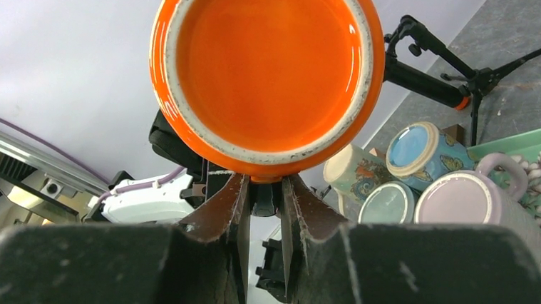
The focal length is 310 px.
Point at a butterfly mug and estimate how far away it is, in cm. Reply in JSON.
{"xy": [425, 153], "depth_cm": 37.3}
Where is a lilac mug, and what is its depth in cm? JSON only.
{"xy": [463, 198], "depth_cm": 33.2}
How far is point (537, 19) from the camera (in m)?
0.481
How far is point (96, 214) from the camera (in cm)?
45.4
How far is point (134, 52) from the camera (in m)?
0.676
